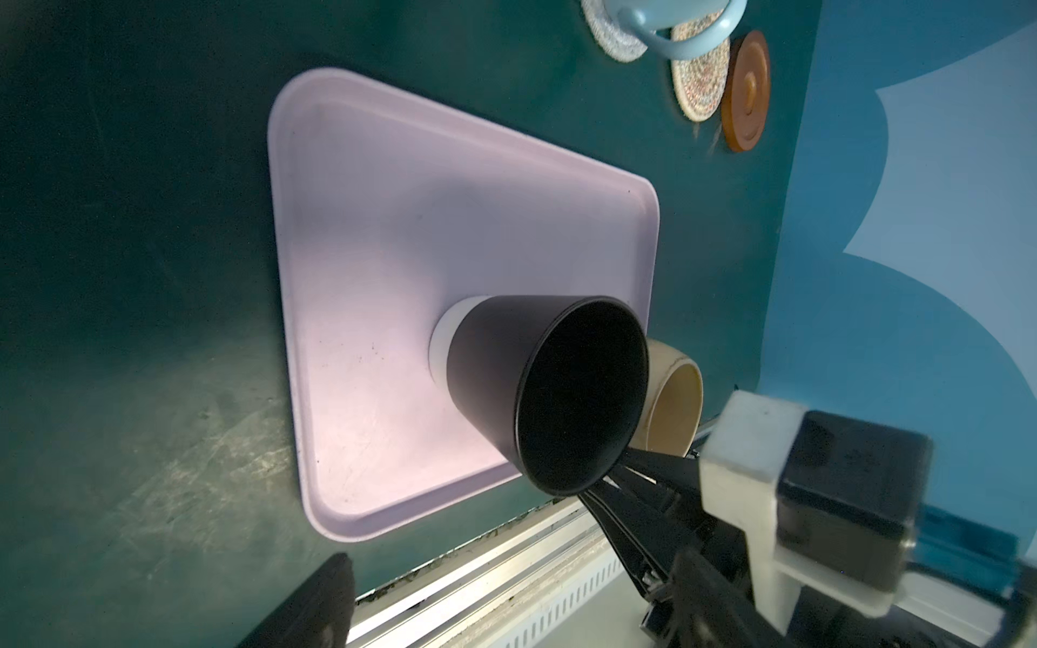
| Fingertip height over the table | 139 millimeters. |
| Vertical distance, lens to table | 200 millimeters. |
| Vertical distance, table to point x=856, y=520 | 195 millimeters. |
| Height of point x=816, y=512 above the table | 187 millimeters. |
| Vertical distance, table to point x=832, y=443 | 185 millimeters. |
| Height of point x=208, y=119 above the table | 0 millimeters. |
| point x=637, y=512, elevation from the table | 119 millimeters. |
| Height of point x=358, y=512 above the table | 0 millimeters. |
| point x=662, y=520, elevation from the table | 130 millimeters. |
